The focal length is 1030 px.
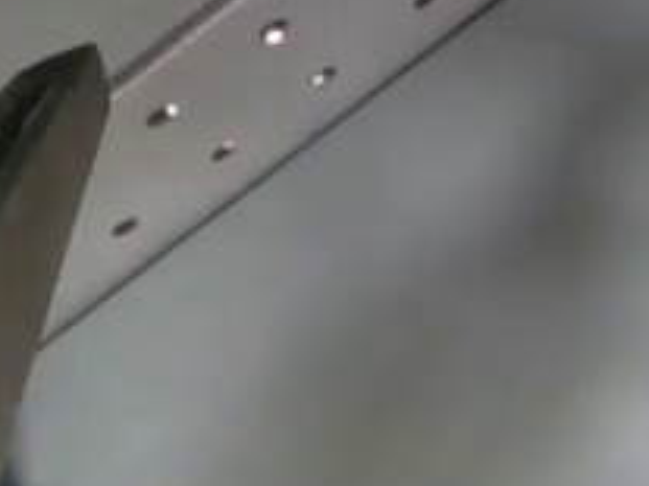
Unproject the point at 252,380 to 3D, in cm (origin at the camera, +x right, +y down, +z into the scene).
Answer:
(-1.3, 2.6, 20.0)

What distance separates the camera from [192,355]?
204mm

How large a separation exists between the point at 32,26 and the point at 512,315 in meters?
0.097

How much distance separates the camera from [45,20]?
0.146 metres

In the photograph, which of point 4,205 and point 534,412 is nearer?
point 4,205

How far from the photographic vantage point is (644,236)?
185mm

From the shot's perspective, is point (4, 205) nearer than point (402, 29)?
Yes

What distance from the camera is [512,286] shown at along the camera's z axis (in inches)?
7.47

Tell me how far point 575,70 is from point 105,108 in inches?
3.92

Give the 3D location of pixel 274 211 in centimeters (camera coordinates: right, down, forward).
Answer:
(-0.9, -0.6, 20.5)

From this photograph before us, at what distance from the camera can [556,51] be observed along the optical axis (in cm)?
19.4

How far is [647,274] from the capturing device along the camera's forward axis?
0.184 meters

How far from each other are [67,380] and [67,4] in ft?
0.297

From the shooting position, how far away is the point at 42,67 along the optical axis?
0.394ft

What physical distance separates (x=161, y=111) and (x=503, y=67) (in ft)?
0.219

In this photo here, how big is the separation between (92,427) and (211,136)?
0.064 metres

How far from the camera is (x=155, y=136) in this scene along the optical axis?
179 millimetres

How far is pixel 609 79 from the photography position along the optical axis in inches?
7.49

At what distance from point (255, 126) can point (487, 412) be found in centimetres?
6.7

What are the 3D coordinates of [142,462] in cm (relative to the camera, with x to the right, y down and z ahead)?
(-3.4, 4.1, 20.4)
